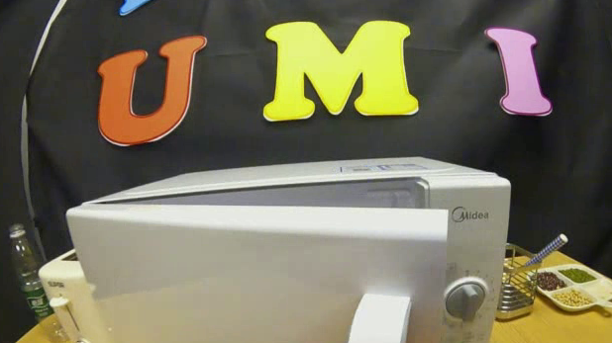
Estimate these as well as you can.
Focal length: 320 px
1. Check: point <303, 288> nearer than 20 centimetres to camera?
yes
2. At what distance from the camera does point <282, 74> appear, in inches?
27.2 inches
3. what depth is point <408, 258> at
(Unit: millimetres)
109 millimetres
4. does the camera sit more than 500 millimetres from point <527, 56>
yes
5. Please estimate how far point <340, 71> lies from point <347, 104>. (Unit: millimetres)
90 millimetres
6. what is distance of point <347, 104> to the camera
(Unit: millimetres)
688 millimetres
